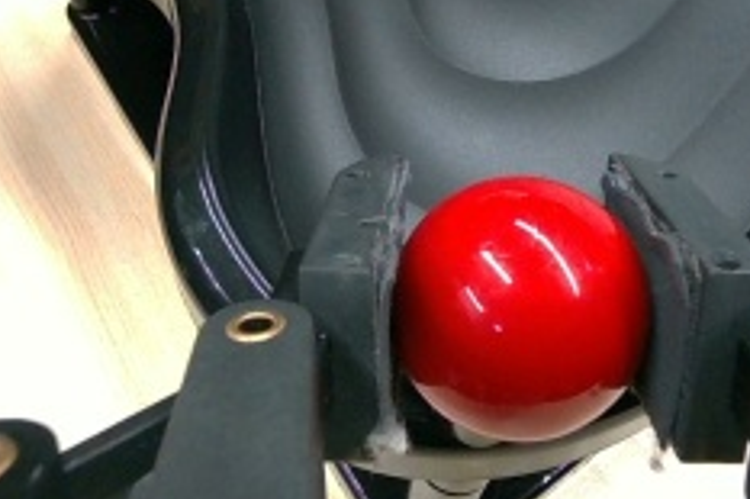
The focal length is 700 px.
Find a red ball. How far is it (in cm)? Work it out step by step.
Location: (523, 284)
Edges: (521, 178), (521, 439)
Size in pixels = 439 - 178 = 261 px
Real size ≈ 3.2 cm
Distance = focal length · real size / size in pixels = 700 · 3.2 / 261 = 8.6 cm
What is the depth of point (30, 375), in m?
0.21
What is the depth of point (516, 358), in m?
0.08
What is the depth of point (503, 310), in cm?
7.9
